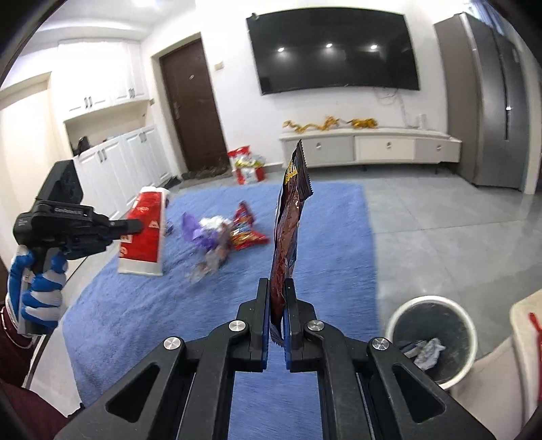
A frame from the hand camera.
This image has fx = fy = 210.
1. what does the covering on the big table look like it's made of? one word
fabric
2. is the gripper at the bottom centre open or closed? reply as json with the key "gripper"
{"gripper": "closed"}
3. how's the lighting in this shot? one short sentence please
the room is bright and evenly lit.
4. I'd like to know which is nearer the camera: the white low cabinet at (369, 146) or the rug at (136, 305).
The rug.
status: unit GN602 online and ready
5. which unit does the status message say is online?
unit GN602
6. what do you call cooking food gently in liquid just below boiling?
simmering
7. Which of the dark door at (193, 105) and pixel (149, 287) is at the greater distance from the camera?
The dark door at (193, 105).
8. Length of the straight line joining pixel (412, 237) and the dark brown snack bag at (288, 230), in cm?
About 112 cm.
